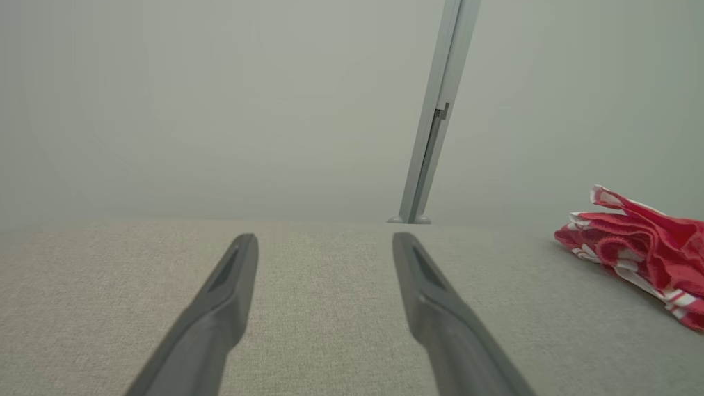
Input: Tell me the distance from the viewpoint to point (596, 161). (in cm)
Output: Somewhere near 85.8 cm.
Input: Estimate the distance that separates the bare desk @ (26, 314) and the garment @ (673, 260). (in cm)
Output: roughly 58.7 cm
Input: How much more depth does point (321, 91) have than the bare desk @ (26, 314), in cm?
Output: Point (321, 91) is 39.6 cm farther back.
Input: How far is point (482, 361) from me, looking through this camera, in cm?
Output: Looks like 6.2 cm.
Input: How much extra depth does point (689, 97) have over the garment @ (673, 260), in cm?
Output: My estimate is 47.2 cm.
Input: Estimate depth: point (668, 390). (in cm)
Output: Close to 25.9 cm.
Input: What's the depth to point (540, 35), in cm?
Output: I'd say 69.4 cm.
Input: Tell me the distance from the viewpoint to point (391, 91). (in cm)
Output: Estimated at 67.4 cm.
